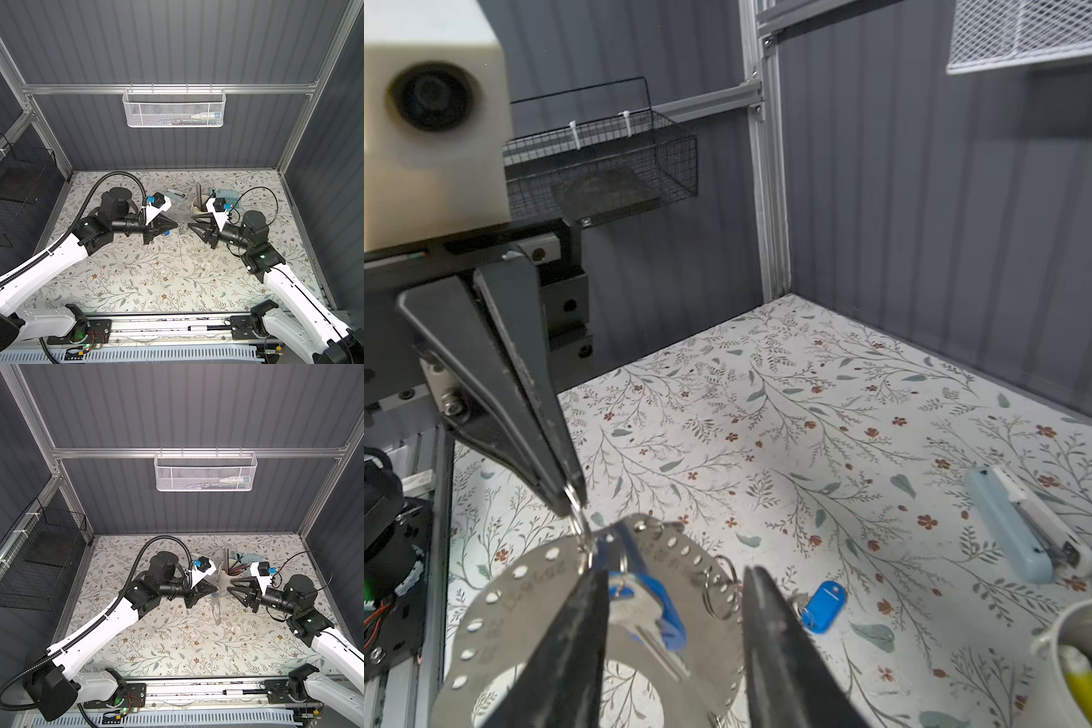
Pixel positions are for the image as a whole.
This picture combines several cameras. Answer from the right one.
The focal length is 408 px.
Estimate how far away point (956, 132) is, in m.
0.52
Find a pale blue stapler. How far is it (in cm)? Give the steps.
Location: (1022, 530)
Edges: (1002, 550), (1046, 505)
Apparent size = sqrt((1046 - 1002)**2 + (550 - 505)**2) = 63 px
Physical size ~ 5.5 cm
Depth = focal length * physical size / apparent size = 408 * 5.5 / 63 = 35.6 cm
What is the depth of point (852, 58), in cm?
60.7
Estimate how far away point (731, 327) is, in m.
0.82
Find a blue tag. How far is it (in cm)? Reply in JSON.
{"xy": [673, 627], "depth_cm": 11.9}
